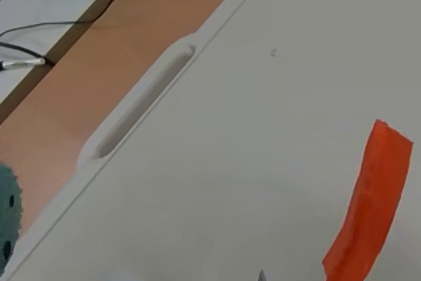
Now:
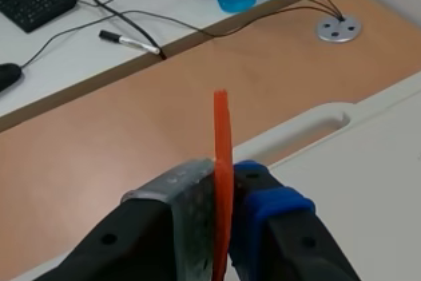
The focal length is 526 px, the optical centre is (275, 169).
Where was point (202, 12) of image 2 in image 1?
[71, 4]
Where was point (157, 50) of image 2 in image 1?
[42, 60]
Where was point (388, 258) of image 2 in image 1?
[265, 170]
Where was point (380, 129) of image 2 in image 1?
[225, 44]
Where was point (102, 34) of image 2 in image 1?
out of view
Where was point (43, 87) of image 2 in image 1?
out of view
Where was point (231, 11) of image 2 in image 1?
out of view
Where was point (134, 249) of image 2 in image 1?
on the gripper
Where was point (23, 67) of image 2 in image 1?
out of view
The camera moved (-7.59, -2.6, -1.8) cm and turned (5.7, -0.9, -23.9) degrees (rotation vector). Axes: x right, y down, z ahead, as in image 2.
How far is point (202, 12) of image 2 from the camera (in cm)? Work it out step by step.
In image 1: (71, 4)
Lens distortion: small
Without the rotation = (71, 4) rotated by (-5.7, 0.9, 23.9) degrees = (157, -4)
Shift in x = 157 − 202 = -45 px
Pixels from centre = 157 − 275 = -118 px
Depth = (focal length × move right − pixels from centre × move ahead) ÷ shift = (526 × (-7.59) − (-118) × (-1.8)) ÷ (-45) = (-3992.34 − 212.4) ÷ (-45) = -4204.74 ÷ (-45) = 93.4 cm
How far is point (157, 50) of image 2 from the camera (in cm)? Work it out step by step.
In image 1: (42, 60)
Lens distortion: small
Without the rotation = (42, 60) rotated by (-5.7, 0.9, 23.9) degrees = (108, 32)
Shift in x = 108 − 157 = -49 px
Pixels from centre = 108 − 275 = -167 px
Depth = (focal length × move right − pixels from centre × move ahead) ÷ shift = (526 × (-7.59) − (-167) × (-1.8)) ÷ (-49) = (-3992.34 − 300.6) ÷ (-49) = -4292.94 ÷ (-49) = 87.6 cm
